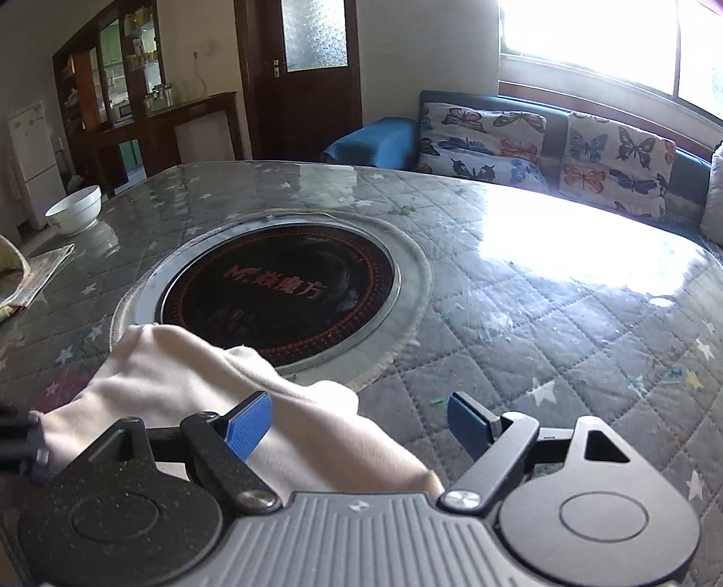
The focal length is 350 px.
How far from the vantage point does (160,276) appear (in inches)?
14.15

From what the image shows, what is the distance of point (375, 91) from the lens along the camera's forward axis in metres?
1.786

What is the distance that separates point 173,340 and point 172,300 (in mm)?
117

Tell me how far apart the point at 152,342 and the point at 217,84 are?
2543 millimetres

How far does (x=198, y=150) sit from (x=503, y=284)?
2.727 m

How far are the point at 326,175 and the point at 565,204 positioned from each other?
1.296 feet

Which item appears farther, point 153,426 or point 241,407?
point 153,426

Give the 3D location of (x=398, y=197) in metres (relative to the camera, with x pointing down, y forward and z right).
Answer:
(-0.135, 0.478, 0.052)

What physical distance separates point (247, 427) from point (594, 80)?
269.9 cm

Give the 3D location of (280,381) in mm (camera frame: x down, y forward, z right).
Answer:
(54, 208, -50)

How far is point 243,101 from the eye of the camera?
2.078 metres

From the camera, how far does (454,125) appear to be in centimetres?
151.6

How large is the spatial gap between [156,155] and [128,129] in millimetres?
396

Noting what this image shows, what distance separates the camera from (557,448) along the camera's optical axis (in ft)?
0.261

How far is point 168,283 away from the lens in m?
0.348

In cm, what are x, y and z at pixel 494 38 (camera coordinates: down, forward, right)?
(-135.6, 138.8, 69.6)

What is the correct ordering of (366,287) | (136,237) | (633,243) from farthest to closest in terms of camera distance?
(136,237)
(633,243)
(366,287)

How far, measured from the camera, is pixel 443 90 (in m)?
1.654

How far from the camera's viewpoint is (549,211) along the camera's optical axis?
443mm

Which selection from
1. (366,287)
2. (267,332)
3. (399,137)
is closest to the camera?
(267,332)

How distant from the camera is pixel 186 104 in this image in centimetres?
188.0

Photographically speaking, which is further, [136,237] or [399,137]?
[399,137]

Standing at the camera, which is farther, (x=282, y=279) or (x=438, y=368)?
(x=282, y=279)
